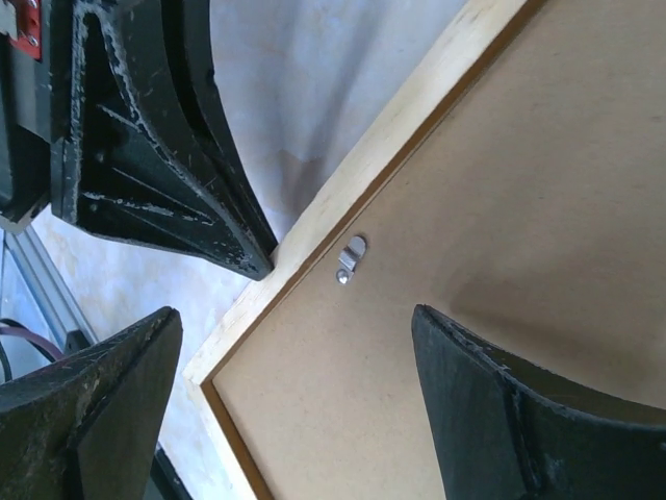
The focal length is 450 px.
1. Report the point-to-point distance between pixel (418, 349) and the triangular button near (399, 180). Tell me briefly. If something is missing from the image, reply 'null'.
null
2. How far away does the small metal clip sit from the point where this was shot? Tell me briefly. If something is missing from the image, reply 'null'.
The distance between the lens and the small metal clip is 17.8 cm.
